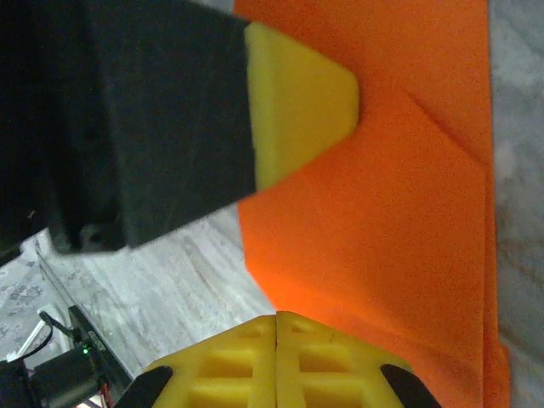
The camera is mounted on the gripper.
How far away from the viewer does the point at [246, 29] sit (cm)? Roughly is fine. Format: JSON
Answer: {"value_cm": 7}
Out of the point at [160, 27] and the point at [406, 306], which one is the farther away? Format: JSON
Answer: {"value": "point at [406, 306]"}
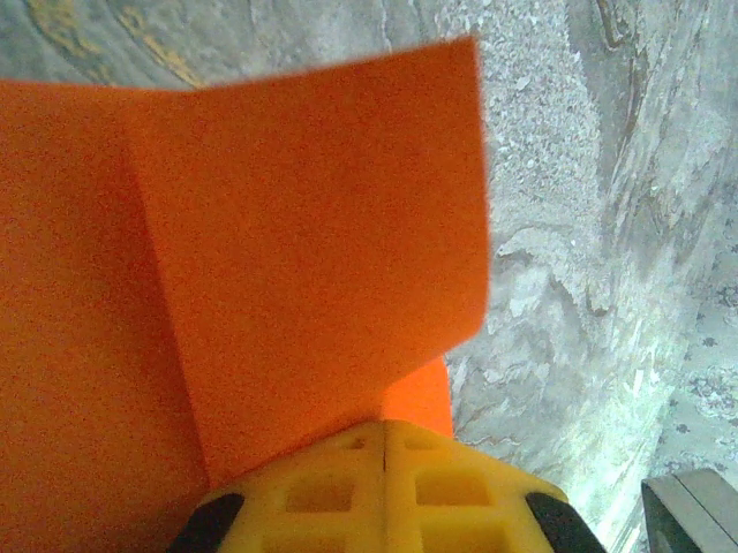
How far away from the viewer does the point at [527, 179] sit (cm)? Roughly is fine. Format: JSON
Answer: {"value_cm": 12}
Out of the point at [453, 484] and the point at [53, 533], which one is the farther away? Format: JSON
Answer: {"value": "point at [453, 484]"}
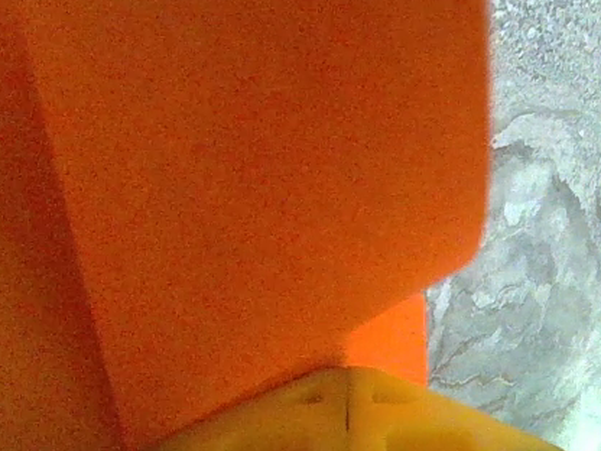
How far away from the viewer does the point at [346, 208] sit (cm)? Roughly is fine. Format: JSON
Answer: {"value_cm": 7}
